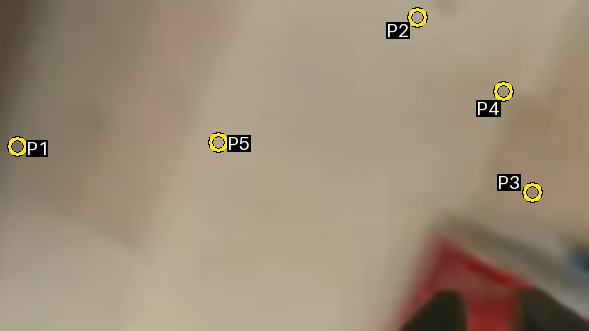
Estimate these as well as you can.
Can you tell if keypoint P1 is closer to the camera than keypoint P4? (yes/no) no
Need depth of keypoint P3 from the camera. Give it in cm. 19.1 cm
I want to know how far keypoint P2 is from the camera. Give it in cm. 19.1 cm
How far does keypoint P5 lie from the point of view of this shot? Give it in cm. 21.4 cm
